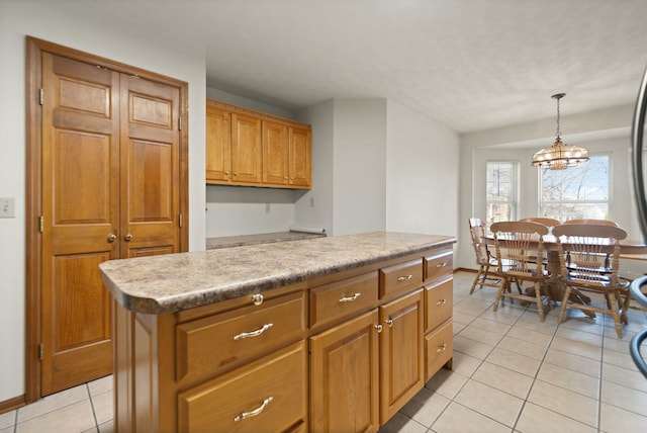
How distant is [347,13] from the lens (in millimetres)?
2039

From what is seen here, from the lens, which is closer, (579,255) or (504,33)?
(504,33)

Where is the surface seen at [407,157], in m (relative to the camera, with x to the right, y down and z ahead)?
(1.13, -0.79, 4.02)

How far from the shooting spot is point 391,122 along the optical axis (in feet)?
12.2

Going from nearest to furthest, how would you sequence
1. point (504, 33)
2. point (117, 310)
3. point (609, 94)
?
point (117, 310), point (504, 33), point (609, 94)

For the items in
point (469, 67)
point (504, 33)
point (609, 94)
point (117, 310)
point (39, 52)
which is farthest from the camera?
point (609, 94)

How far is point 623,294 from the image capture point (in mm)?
3072

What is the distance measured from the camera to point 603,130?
3.97 metres

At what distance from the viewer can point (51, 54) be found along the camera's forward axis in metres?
1.83

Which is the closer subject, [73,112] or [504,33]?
[73,112]

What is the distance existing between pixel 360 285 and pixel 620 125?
462 cm

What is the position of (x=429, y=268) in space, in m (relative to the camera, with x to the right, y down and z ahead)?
(0.61, 0.30, 1.73)

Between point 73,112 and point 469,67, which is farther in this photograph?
point 469,67

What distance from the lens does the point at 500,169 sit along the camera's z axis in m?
5.44

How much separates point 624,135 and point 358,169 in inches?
158

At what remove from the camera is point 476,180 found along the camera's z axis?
5379 millimetres

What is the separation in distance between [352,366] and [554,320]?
2.83 metres

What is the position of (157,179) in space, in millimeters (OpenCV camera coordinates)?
(-1240, -275, 2246)

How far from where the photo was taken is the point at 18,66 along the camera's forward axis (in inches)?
67.7

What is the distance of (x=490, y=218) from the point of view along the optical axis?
5.45m

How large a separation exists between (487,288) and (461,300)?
0.84 metres

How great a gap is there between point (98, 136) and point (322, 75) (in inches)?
78.6

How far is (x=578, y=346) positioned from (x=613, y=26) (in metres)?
2.42
